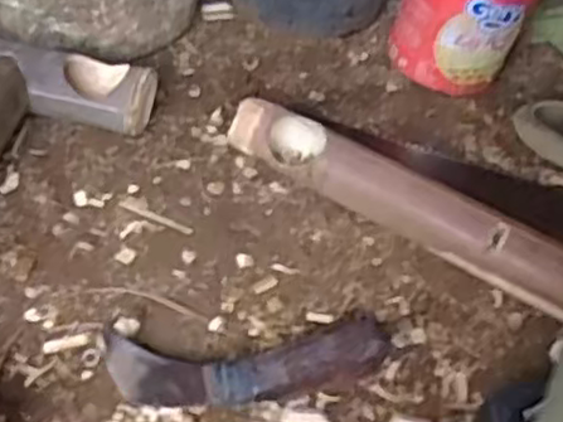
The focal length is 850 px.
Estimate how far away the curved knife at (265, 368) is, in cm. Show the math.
Edge pixels: (106, 369), (388, 354)
Physical size parallel to the image plane ≈ 22.1 cm
Apparent size = √((388 - 106)² + (369 - 354)²) = 282 px
Depth = focal length × physical size / apparent size = 850 × 22.1 / 282 = 66.6 cm
